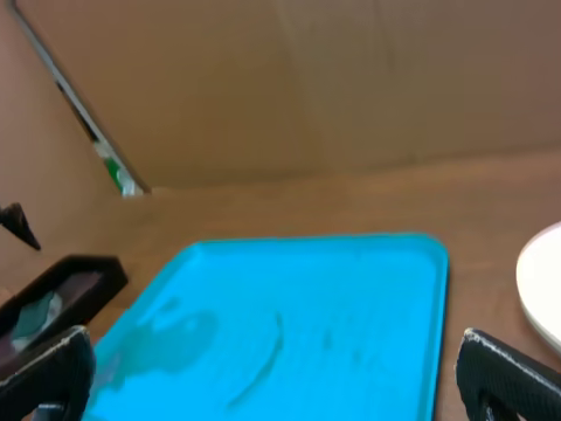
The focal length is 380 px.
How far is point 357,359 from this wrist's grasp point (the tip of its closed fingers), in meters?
0.287

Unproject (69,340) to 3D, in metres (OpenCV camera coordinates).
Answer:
(-0.047, 0.029, 0.084)

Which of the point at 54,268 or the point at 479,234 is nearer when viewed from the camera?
the point at 479,234

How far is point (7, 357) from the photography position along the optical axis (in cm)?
52.4

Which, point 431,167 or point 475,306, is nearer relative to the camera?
point 475,306

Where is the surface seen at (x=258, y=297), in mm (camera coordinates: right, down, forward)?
(-27, 110, 478)

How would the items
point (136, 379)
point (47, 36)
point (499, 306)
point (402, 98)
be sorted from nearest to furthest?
point (499, 306)
point (136, 379)
point (402, 98)
point (47, 36)

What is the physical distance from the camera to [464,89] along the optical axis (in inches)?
20.99

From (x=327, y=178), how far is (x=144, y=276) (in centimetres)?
36.7

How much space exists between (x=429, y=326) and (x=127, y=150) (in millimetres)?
838

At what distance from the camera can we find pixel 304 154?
719 millimetres

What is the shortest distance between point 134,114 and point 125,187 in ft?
1.179

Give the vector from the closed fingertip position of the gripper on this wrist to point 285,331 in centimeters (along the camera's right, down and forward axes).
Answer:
(0.8, 9.7, 31.9)

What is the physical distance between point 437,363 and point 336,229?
26.4 centimetres

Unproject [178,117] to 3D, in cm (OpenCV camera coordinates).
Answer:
(-21.8, -19.8, 80.2)

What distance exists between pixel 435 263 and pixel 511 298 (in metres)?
0.081

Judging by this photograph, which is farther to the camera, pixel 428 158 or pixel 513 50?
pixel 428 158

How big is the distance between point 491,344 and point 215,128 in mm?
740

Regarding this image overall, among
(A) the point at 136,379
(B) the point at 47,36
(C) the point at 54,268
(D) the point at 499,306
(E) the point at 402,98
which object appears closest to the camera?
(D) the point at 499,306

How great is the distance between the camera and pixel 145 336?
49.2 centimetres

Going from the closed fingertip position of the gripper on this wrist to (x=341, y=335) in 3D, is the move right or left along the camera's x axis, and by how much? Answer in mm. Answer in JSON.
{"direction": "right", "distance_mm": 64}

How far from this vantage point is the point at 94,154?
3.508 ft

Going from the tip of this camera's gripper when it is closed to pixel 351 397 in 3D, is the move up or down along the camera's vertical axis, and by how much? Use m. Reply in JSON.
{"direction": "down", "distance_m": 0.124}

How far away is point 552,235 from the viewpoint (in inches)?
14.08

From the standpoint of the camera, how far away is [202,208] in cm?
79.5

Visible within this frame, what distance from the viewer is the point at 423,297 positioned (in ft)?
1.265

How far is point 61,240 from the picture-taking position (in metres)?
0.942
